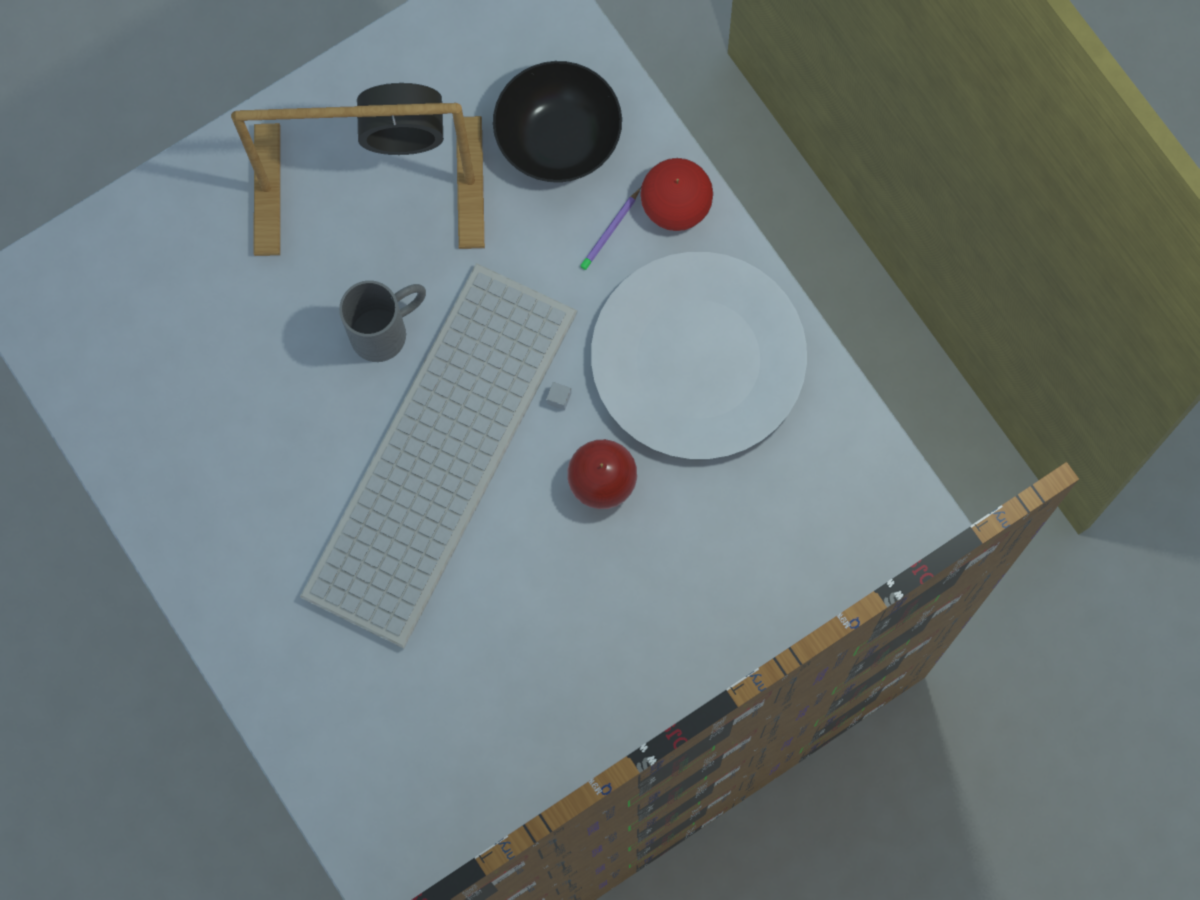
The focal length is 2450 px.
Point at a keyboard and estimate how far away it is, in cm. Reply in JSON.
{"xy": [439, 456], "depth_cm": 276.0}
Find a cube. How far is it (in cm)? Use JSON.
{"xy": [558, 396], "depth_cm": 276.9}
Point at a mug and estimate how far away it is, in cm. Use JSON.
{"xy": [377, 318], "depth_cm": 281.3}
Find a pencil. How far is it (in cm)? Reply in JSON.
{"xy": [609, 230], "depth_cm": 283.1}
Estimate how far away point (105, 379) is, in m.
2.804
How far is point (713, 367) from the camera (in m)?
2.794
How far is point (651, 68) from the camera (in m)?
3.787
